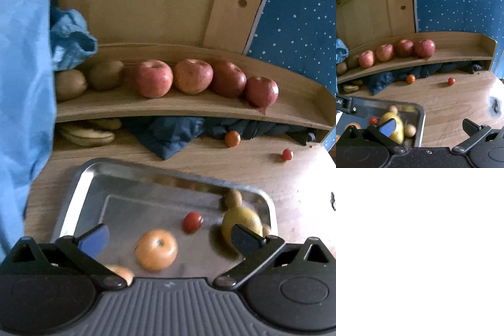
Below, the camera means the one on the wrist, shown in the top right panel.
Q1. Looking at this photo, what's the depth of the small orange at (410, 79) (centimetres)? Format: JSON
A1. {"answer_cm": 33.6}

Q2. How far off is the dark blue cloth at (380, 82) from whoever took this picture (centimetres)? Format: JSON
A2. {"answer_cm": 32.4}

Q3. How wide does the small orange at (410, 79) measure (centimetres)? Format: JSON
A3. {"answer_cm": 3.2}

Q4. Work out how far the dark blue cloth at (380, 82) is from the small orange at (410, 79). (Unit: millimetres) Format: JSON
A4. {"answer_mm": 109}

